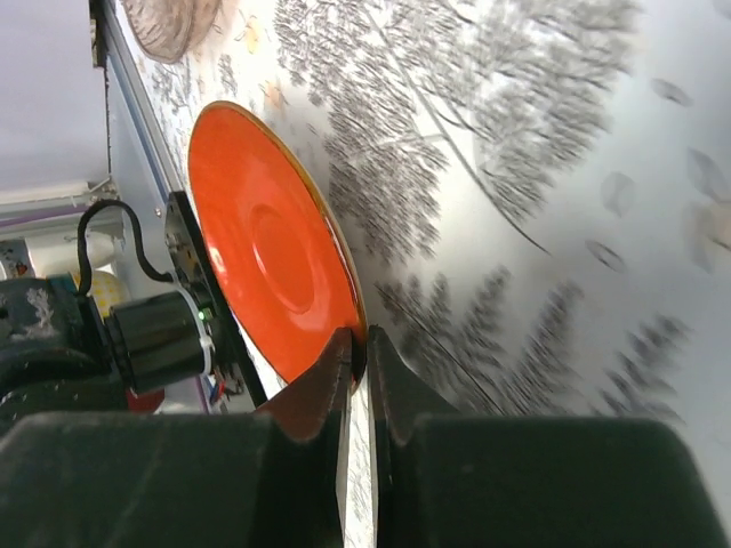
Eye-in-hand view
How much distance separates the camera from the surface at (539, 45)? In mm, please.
The camera is 89 millimeters from the surface at (539, 45).
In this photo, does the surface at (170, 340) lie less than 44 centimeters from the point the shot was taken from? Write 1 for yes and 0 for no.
1
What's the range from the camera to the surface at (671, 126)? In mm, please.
It's roughly 75 millimeters from the lens.
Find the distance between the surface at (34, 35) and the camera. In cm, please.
About 39.5 centimeters.
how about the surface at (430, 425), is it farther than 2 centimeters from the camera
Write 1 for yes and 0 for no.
1
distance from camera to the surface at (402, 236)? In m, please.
I'd say 0.137 meters.
